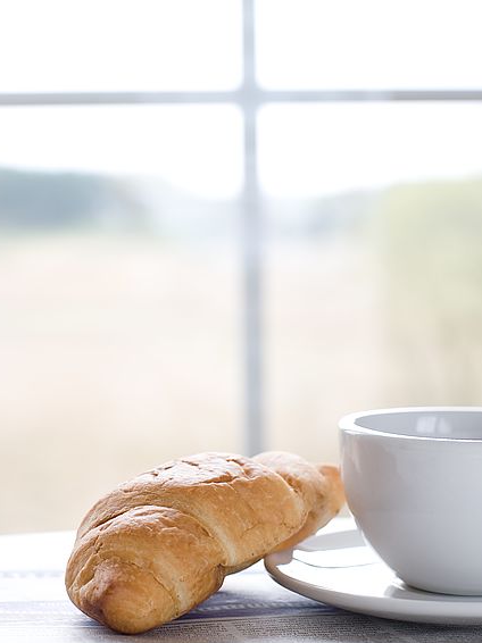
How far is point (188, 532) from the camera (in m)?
0.547
